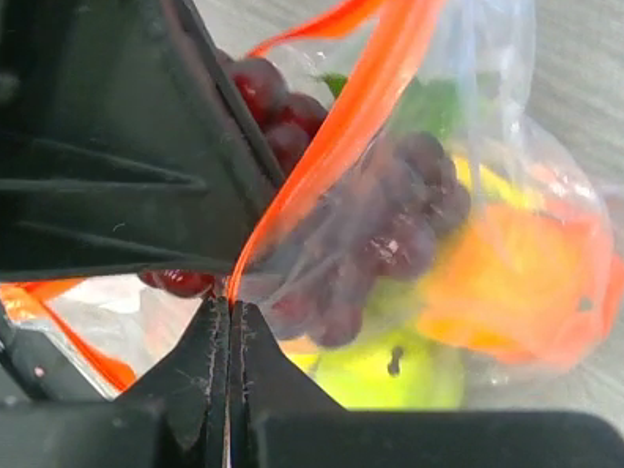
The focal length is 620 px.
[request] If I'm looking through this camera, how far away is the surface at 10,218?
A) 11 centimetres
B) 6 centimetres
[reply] A
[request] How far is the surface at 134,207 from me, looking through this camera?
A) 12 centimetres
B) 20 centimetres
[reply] A
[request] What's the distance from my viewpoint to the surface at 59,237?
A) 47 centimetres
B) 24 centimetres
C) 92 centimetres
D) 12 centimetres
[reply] D
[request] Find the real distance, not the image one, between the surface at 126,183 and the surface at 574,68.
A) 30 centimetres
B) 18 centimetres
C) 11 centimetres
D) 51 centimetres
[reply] A
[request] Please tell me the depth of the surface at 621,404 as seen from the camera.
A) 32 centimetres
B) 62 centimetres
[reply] A
